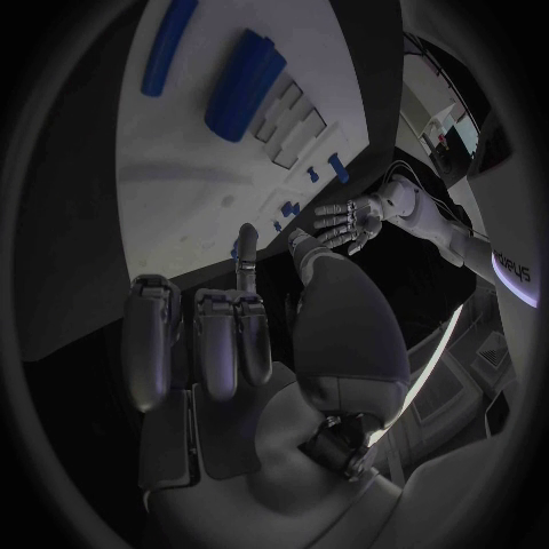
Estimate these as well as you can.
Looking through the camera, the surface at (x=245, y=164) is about 6 in away.
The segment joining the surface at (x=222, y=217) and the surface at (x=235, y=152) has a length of 3 in.
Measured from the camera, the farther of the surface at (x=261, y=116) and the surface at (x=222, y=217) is the surface at (x=222, y=217).
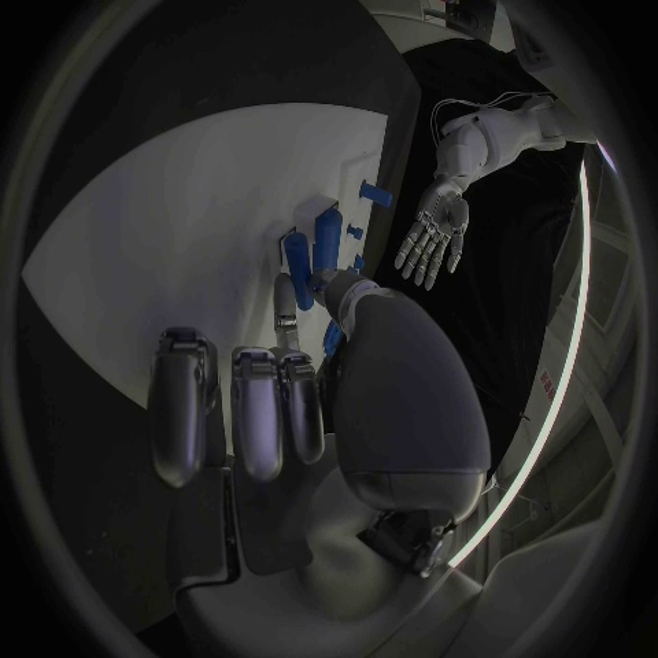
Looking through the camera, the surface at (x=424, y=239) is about 11 in away.
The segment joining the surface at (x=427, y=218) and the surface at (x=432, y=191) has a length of 2 in.
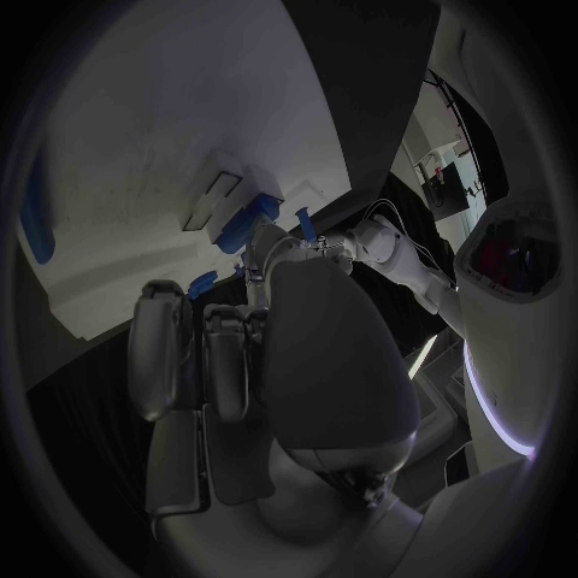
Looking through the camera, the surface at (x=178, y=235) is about 5 in away.
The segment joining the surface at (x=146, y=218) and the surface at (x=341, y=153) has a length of 7 in.
